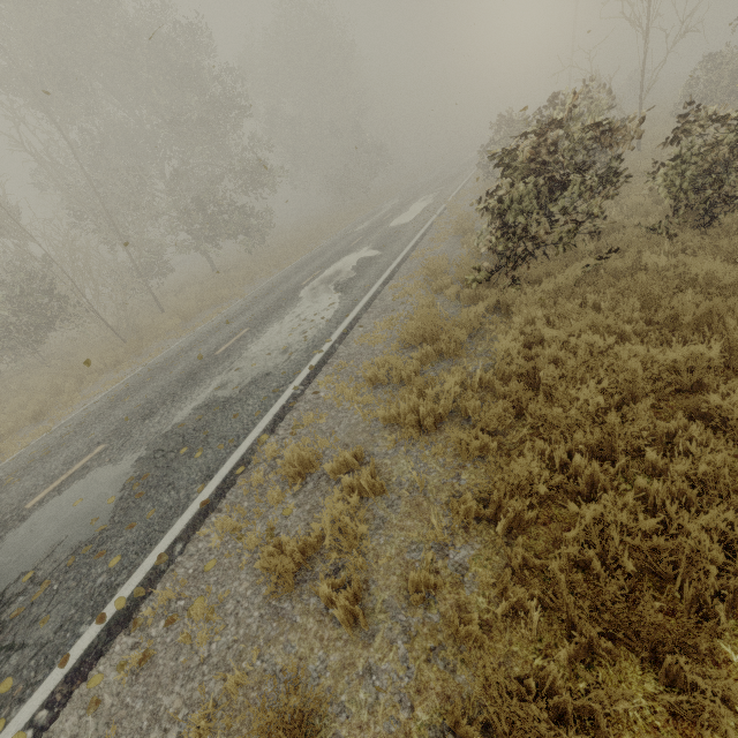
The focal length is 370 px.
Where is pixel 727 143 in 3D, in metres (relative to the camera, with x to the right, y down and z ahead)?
(6.05, -3.81, 6.23)

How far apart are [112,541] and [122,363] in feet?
32.8

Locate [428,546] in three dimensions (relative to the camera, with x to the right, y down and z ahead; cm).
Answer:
(58, 174, 362)

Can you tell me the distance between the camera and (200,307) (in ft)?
56.6

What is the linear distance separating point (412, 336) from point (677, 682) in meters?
5.54

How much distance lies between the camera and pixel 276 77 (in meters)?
34.0

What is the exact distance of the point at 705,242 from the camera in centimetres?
669

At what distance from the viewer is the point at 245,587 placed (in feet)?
12.7

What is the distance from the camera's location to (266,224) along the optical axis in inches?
1025

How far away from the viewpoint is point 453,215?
16.9 m

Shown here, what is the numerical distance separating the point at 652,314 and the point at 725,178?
414 cm

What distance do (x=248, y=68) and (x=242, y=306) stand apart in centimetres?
3114

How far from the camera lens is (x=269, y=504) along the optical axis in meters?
4.81

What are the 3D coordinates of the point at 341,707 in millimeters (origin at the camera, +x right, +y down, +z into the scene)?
(-201, 2510, 2736)

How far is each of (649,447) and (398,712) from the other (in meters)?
3.24

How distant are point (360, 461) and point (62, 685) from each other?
358 cm

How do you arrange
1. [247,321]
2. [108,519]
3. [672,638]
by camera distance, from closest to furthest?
[672,638] < [108,519] < [247,321]

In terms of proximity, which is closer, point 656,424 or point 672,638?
point 672,638

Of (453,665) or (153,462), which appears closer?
(453,665)

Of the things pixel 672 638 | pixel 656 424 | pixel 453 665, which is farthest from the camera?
pixel 656 424

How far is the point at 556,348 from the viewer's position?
5.34 meters

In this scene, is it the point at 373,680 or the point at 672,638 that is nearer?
the point at 672,638
